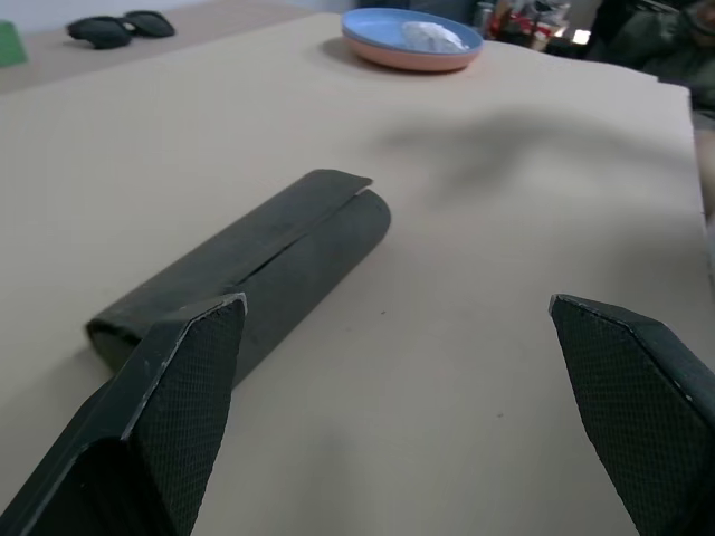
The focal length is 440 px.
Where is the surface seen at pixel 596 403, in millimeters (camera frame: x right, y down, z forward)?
(46, 25, 83)

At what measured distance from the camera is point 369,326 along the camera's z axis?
20.5 centimetres

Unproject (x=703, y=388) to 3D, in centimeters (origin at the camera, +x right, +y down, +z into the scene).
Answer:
(4.9, 1.6, 6.1)

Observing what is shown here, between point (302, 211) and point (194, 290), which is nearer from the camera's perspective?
point (194, 290)

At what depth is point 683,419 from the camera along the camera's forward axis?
0.060 m

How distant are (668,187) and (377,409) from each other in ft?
1.060

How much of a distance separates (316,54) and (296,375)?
1.672 feet

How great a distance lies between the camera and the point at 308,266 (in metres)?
0.197

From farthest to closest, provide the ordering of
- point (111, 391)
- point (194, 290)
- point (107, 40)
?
point (107, 40) > point (194, 290) > point (111, 391)

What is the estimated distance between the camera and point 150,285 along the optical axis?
17.3cm

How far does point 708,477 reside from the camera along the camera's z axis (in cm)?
5.6

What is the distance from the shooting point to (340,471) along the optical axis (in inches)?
5.91

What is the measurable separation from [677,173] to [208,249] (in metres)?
0.387

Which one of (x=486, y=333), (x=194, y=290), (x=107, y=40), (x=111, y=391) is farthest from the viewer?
(x=107, y=40)

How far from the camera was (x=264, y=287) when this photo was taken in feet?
0.579

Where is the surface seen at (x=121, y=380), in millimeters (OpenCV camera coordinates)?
(-34, 16, 63)

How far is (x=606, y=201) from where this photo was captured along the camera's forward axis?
319mm

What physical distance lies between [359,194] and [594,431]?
6.80 inches

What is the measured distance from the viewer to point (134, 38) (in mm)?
577

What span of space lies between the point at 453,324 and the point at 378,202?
3.05 inches

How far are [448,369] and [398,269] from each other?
6.8 cm

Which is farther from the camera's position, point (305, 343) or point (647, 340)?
point (305, 343)
